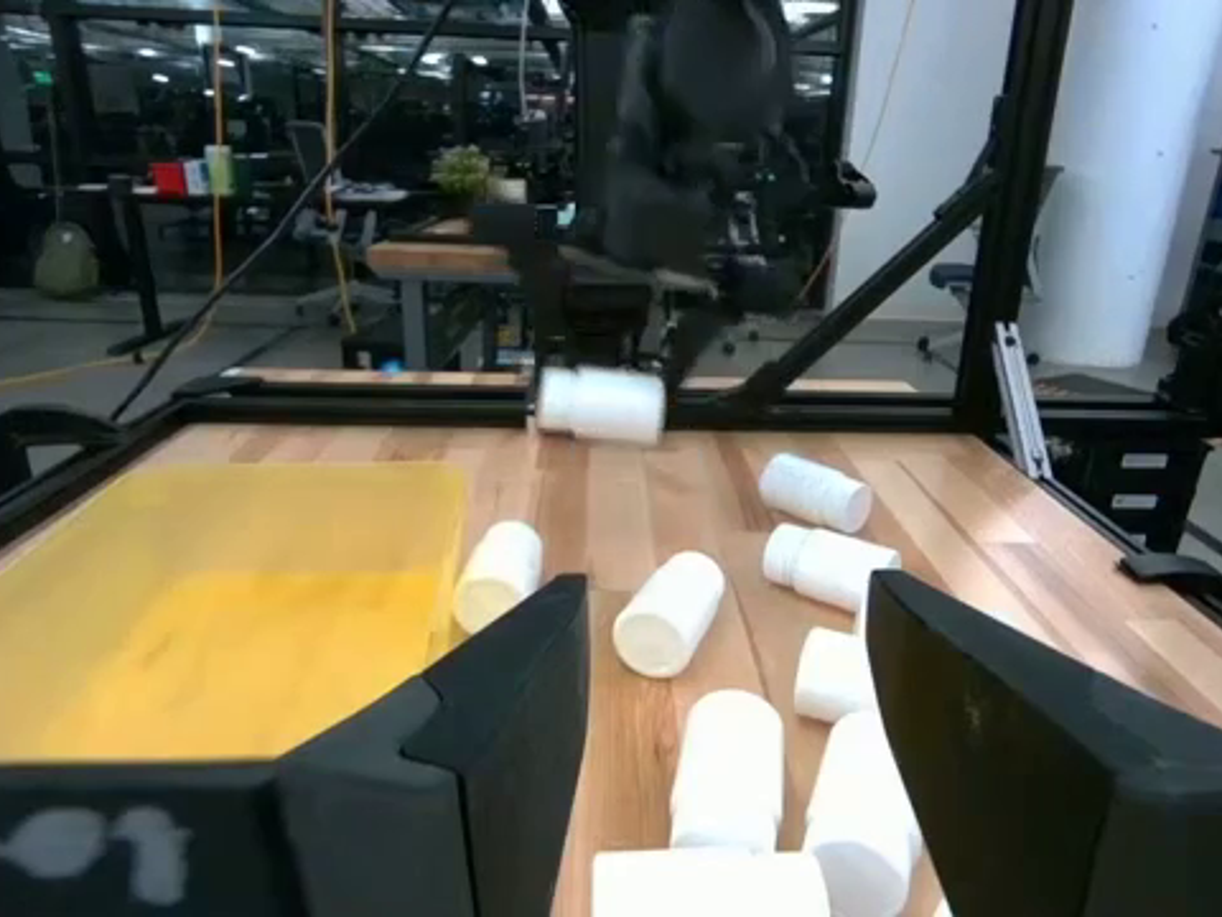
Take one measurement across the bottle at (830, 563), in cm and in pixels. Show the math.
Physical size: about 3.7 cm
Endpoints: (819, 599), (840, 536)
Size in pixels = sqrt((840 - 819)^2 + (599 - 536)^2) = 66 px
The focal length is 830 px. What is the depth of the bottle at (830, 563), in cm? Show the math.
Distance = focal length * physical size / size in pixels = 830 * 3.7 / 66 = 46.5 cm
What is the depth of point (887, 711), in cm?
9.8
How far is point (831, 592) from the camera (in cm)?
46.2
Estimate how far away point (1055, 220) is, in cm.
335.7
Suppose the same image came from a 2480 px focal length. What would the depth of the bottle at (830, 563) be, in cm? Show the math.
Distance = focal length * physical size / size in pixels = 2480 * 3.7 / 66 = 139.0 cm
